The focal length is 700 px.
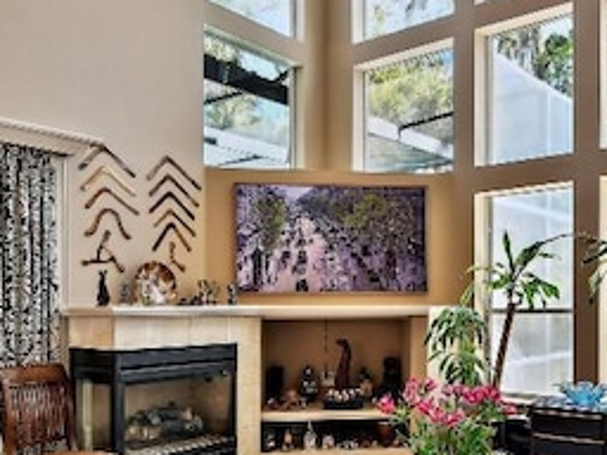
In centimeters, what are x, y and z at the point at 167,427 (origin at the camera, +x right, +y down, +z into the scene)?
(-102, 156, 549)

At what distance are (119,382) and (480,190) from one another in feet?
10.9

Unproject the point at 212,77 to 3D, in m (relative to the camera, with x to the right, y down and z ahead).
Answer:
(-0.76, -1.31, 6.69)

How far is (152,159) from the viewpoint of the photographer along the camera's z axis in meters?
5.89

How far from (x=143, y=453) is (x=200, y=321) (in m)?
1.05

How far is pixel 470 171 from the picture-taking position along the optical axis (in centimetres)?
618

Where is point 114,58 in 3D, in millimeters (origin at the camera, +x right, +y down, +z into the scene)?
(-1349, -1228, 5699)

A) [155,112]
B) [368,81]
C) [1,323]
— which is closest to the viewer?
[1,323]

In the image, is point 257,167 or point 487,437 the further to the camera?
point 257,167

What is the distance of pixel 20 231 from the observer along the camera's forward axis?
16.5 feet

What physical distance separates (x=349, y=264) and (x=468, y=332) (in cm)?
132

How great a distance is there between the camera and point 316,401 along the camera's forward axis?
6156mm

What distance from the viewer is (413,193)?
20.7ft

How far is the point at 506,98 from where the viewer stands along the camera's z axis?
6.20 m

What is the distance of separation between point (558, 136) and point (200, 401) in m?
3.66

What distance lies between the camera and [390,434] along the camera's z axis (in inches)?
233

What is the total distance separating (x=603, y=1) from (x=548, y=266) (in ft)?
7.05

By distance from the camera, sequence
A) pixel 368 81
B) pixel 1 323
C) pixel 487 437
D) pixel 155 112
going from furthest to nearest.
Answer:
pixel 368 81 > pixel 155 112 > pixel 1 323 > pixel 487 437

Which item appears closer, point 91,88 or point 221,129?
point 91,88

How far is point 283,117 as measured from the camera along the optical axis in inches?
284

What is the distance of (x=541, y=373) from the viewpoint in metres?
5.67

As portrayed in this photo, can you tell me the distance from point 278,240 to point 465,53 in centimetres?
236
